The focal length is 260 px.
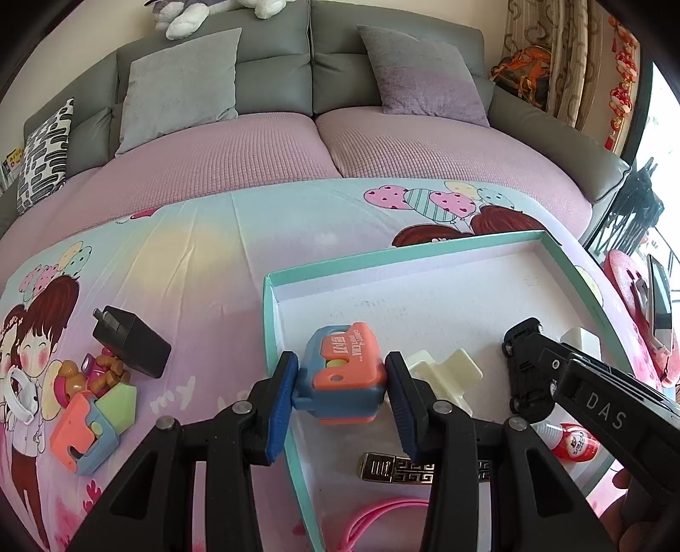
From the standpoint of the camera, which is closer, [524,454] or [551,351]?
[524,454]

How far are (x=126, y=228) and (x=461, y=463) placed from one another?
0.399 metres

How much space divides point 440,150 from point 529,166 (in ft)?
0.942

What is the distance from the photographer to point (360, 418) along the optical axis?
10.6 cm

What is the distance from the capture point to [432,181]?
1.088 ft

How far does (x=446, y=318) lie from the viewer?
18.4 cm

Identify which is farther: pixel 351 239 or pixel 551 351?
pixel 351 239

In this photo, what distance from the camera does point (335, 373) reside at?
0.101 m

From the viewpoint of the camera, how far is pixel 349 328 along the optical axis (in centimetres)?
12.9

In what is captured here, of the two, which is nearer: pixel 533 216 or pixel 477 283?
pixel 477 283

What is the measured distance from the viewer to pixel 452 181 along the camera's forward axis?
1.106ft

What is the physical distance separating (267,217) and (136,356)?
18.6cm

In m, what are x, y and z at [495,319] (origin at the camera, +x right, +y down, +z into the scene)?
(0.127, 0.022, 0.183)

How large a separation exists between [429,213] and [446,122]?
55.0 cm

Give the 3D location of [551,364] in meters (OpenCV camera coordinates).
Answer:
(0.131, 0.044, 0.116)

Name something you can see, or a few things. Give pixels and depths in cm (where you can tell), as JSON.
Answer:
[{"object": "green block", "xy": [117, 405]}, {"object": "black charger", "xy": [130, 342], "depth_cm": 12.4}, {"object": "gold patterned bar", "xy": [395, 468], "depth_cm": 10.6}]

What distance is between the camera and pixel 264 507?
0.107 meters

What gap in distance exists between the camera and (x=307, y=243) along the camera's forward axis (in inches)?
9.21
